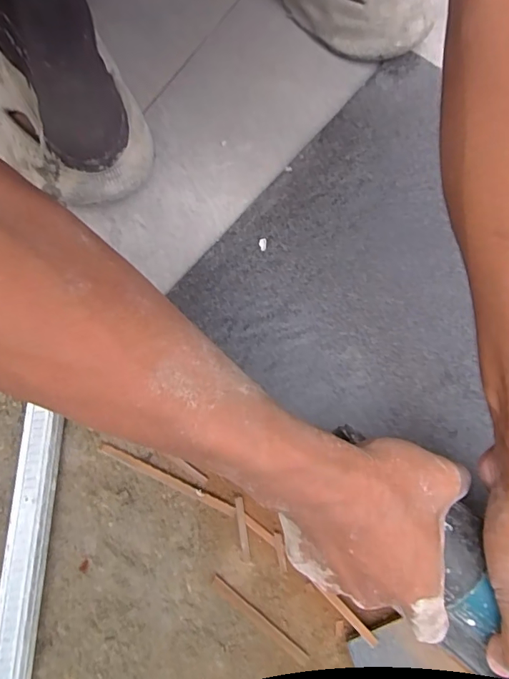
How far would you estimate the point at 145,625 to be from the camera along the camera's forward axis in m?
0.376

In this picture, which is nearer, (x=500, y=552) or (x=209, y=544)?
(x=500, y=552)

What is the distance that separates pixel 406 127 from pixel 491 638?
0.391 metres

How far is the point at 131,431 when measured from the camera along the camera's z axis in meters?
0.203

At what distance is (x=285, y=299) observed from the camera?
374mm

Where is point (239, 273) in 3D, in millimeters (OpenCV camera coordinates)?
(-12, -54, 378)

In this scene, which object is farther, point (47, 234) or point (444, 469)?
point (444, 469)

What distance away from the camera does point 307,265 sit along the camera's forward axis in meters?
0.383

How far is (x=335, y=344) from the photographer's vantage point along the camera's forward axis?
0.367 meters

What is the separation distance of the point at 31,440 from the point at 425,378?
324 millimetres

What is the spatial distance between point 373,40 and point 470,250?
0.301 meters

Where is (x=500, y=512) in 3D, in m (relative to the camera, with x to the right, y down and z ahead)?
(0.128, 0.090, 0.241)

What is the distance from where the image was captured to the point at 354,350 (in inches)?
14.39

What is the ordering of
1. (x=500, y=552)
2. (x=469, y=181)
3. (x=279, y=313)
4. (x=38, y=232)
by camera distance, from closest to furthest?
(x=38, y=232)
(x=469, y=181)
(x=500, y=552)
(x=279, y=313)

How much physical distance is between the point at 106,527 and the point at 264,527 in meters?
0.133

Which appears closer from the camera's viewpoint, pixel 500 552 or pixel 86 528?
pixel 500 552

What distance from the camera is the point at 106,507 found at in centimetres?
39.1

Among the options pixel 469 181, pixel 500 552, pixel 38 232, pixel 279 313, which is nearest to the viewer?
pixel 38 232

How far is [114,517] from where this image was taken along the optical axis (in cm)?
39.0

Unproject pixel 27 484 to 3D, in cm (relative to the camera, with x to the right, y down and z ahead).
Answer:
(-18.3, 11.8, 37.3)

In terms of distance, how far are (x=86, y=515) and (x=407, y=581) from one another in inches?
10.61

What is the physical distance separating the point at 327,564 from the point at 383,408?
0.140 m

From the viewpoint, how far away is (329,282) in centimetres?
37.8
